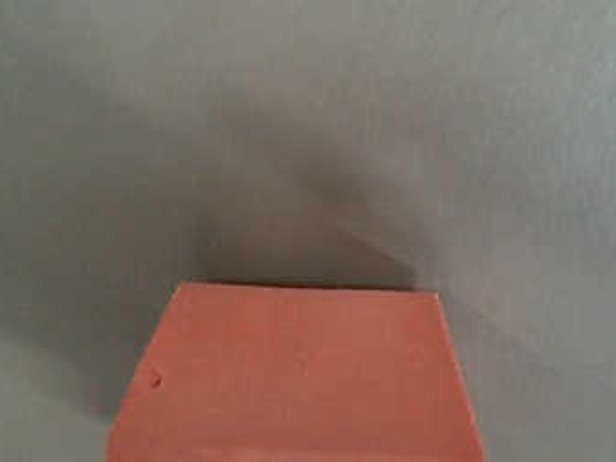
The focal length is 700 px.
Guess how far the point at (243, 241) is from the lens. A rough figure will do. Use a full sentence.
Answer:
From the lens, the point at (243, 241) is about 171 millimetres away.
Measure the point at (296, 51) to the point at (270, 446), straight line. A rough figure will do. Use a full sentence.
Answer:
The 3D distance between the point at (296, 51) and the point at (270, 446) comes to 85 millimetres.
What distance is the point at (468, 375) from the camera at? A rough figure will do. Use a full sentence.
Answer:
The camera sees the point at (468, 375) at a depth of 181 millimetres.
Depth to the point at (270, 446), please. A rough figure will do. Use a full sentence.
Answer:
From the viewpoint of this photo, the point at (270, 446) is 108 millimetres away.
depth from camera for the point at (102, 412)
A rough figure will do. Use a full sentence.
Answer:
The depth of the point at (102, 412) is 194 millimetres.
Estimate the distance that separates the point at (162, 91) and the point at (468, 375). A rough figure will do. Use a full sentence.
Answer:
The actual distance between the point at (162, 91) and the point at (468, 375) is close to 104 millimetres.
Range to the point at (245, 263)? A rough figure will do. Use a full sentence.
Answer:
The point at (245, 263) has a depth from the camera of 173 millimetres.
